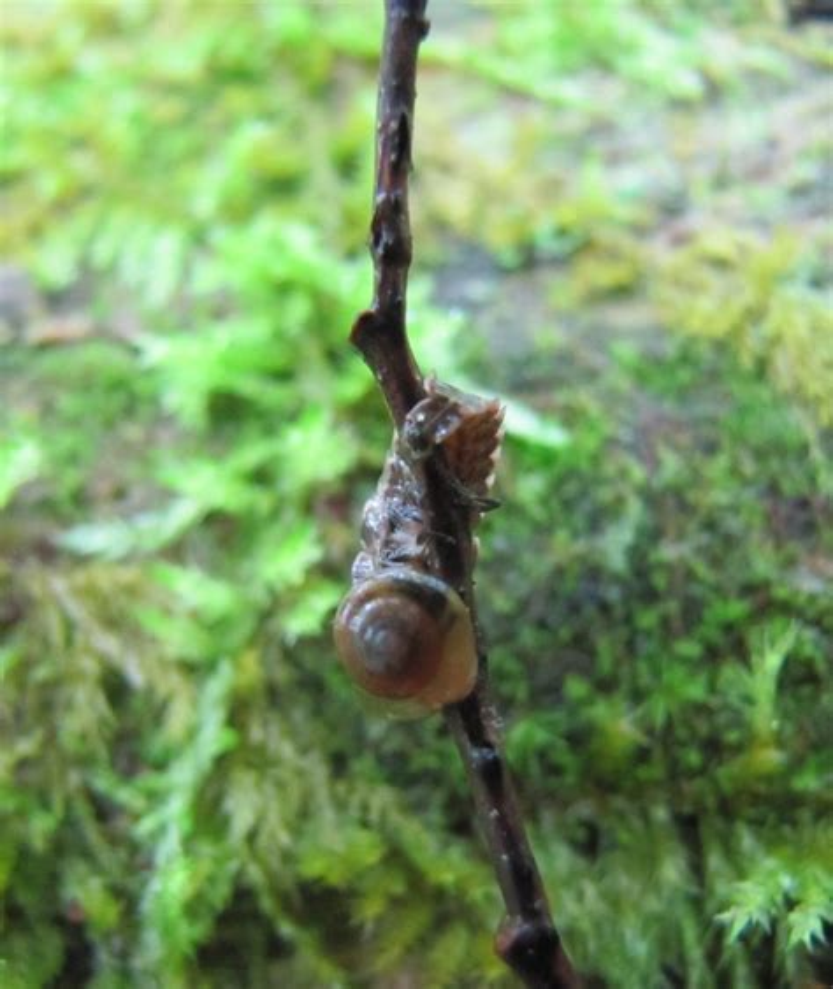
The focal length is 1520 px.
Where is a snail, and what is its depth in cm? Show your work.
Position in the image: (405, 561)
Endpoints: (391, 712), (447, 385)
Size in the image = sqrt((447 - 391)**2 + (712 - 385)**2) = 332 px
Real size ~ 1.7 cm
Distance from the camera = focal length * real size / size in the image = 1520 * 1.7 / 332 = 7.8 cm
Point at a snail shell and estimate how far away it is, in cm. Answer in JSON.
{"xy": [408, 640], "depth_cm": 7.6}
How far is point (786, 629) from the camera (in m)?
0.102
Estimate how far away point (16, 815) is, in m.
0.100
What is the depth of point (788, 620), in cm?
10.2
